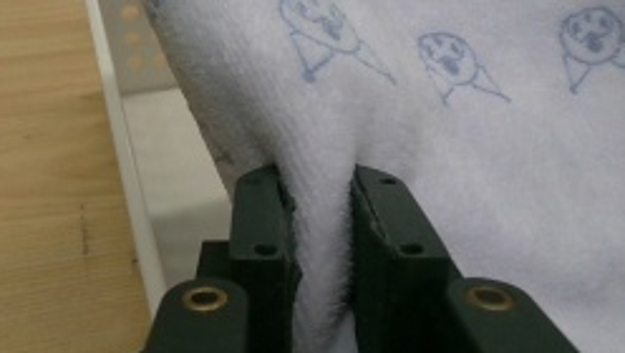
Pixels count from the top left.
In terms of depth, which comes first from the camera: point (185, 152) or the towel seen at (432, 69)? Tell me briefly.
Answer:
The towel seen at (432, 69) is nearer.
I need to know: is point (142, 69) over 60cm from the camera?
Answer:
no
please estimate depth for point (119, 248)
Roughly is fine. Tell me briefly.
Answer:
It's roughly 24cm from the lens.
